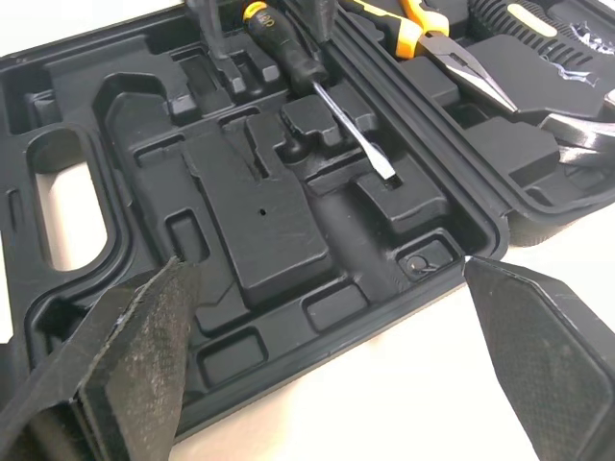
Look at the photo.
1. From this vantage point, how far off is the point at (334, 129)?
Roughly 0.190m
2. If I'm looking through this camera, how far away is the point at (304, 382)?
Roughly 0.147m
3. Tell me how far into the scene the point at (152, 361) sits, measured from the camera.
Roughly 0.067m
